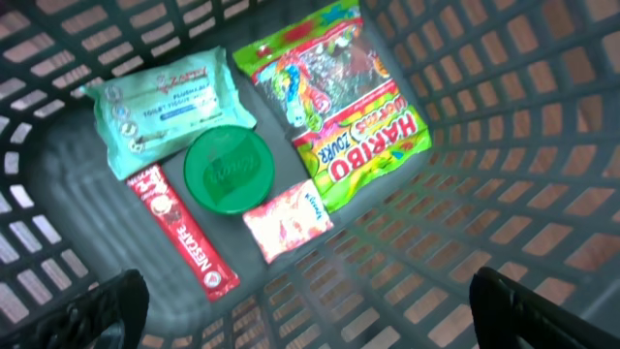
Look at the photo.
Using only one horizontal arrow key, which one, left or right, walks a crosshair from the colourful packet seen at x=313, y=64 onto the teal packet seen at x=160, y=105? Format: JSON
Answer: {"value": "left"}
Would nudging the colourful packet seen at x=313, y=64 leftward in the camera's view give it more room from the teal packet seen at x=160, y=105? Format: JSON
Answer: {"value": "no"}
